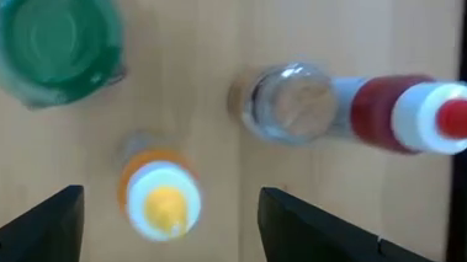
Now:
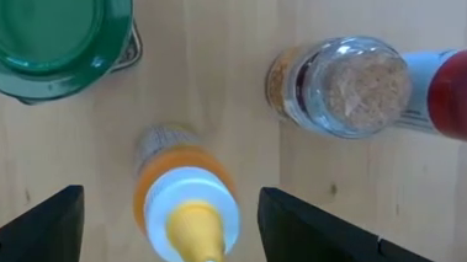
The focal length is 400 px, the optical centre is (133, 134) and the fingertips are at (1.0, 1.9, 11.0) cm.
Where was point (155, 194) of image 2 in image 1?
[136, 192]
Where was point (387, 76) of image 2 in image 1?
[319, 96]
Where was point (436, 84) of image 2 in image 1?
[356, 103]
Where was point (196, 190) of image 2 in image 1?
[171, 188]
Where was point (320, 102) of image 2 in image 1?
[269, 115]
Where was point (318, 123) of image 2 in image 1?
[268, 132]
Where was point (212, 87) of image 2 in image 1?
[183, 101]
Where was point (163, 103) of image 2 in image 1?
[142, 113]
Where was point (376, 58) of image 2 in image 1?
[310, 81]
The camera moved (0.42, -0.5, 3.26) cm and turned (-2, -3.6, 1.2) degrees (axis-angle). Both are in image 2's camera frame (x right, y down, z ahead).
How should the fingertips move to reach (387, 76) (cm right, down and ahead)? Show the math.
In image 1: (319, 96)
Lens distortion: small
Corrected for the turn = (319, 96) rotated by (2, 3.6, -1.2) degrees = (350, 76)
Shift in x = 350 - 387 = -37 px
Pixels from centre = 350 - 133 = 217 px
Depth = (focal length × move right - pixels from centre × move ahead) / shift = (400 × 0.42 - 217 × 3.26) / (-37) = (168 - 707.42) / (-37) = -539.42 / (-37) = 14.6 cm
Right of the camera = (x - centre x) × depth / focal length = (387 - 133) × 14.6 / 400 = 9.3 cm
Down from the camera = (y - centre y) × depth / focal length = (76 - 134) × 14.6 / 400 = -2.1 cm
Offset = (right, down, depth) - fingertips = (9.3, -2.1, 14.6) - (1.0, 1.9, 11.0) = (8.3, -4.0, 3.6) cm
Would the fingertips close on that exact spot? no
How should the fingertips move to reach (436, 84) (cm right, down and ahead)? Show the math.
In image 1: (356, 103)
Lens distortion: small
Corrected for the turn = (356, 103) rotated by (2, 3.6, -1.2) degrees = (390, 82)
Shift in x = 390 - 436 = -46 px
Pixels from centre = 390 - 133 = 257 px
Depth = (focal length × move right - pixels from centre × move ahead) / shift = (400 × 0.42 - 257 × 3.26) / (-46) = (168 - 837.82) / (-46) = -669.82 / (-46) = 14.6 cm
Right of the camera ≈ 11.2 cm
Down from the camera ≈ -1.9 cm
Offset = (right, down, depth) - fingertips = (11.2, -1.9, 14.6) - (1.0, 1.9, 11.0) = (10.2, -3.8, 3.6) cm
Would the fingertips close on that exact spot? no
